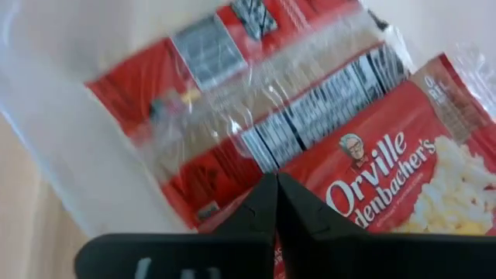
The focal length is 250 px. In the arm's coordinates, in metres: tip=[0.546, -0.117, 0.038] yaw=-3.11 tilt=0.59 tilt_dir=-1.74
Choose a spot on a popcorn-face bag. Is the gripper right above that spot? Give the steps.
Popcorn-face bag: at (388, 186)
Going straight down, the gripper lands at: (265, 185)
Error right in the picture: about 0.058 m
Error up in the picture: about -0.001 m
Picture right, in the arm's axes = (cos(yaw), sin(yaw)) = (cos(-3.11), sin(-3.11)) = (-1.000, -0.032)
Picture up, in the arm's axes = (-sin(yaw), cos(yaw)) = (0.032, -1.000)
Move = error right * picture right + error up * picture up = 0.058 * (-1.000, -0.032) + (-0.001) * (0.032, -1.000) = (-0.058, -0.001) m
Goal = tip + move = (0.546, -0.117) + (-0.058, -0.001) = (0.488, -0.118) m
Distance to move = sqrt((-0.058)^2 + (-0.001)^2) = 0.058 m
Lined up (within 0.02 m)? 0.058 >= 0.02, so no
